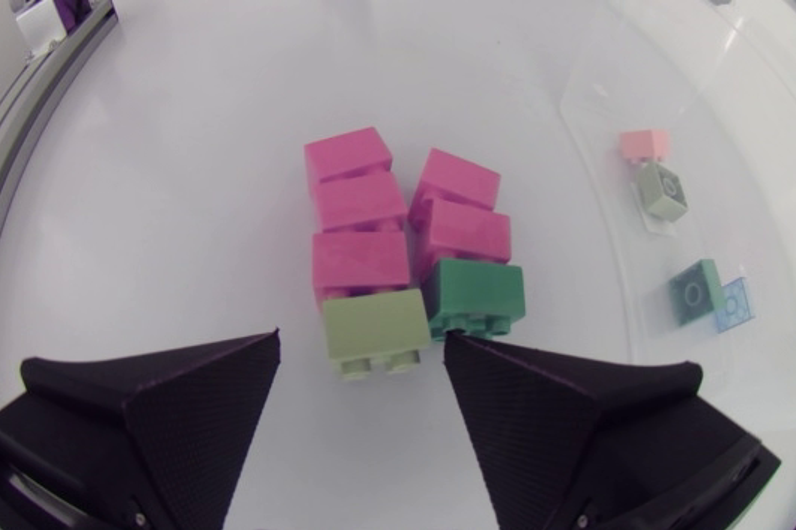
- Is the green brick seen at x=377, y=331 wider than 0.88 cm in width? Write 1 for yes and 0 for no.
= 1
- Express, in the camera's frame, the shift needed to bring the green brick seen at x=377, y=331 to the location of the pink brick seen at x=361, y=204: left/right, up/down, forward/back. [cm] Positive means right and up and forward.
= -0.5, +4.1, +2.0
